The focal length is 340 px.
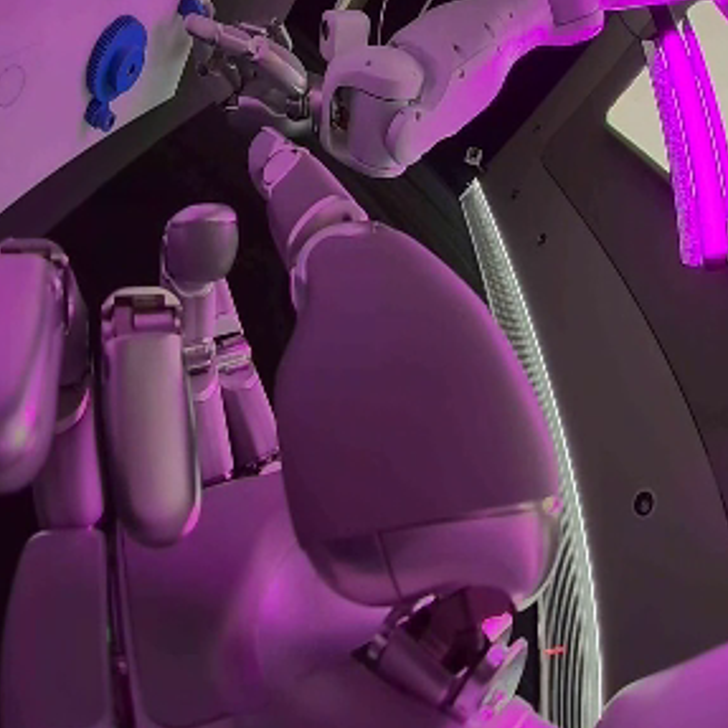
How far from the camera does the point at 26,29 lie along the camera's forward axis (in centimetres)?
7.9

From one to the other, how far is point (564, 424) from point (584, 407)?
11.5 cm

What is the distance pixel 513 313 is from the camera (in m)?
2.011

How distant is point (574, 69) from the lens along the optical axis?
2.231m

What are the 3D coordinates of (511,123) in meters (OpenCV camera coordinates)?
(1.381, -1.602, 2.605)

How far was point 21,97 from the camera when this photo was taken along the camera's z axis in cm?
10.4

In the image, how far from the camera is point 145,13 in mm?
169

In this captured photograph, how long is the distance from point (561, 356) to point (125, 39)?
1950mm

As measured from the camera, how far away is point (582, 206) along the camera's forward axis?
1861 mm

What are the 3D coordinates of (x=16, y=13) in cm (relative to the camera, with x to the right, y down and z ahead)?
(-16.5, -13.1, 6.7)

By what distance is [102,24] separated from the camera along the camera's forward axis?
13.4 cm

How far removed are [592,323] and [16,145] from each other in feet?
6.689

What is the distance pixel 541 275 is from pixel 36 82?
225.7 centimetres

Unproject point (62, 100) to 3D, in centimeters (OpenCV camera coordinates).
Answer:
(-20.6, -14.0, 14.2)

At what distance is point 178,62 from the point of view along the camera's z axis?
0.274 m

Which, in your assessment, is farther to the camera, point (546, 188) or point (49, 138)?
point (546, 188)

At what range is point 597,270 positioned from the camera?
1.662 metres

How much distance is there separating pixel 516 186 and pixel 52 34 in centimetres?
278.6

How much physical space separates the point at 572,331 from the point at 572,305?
127mm
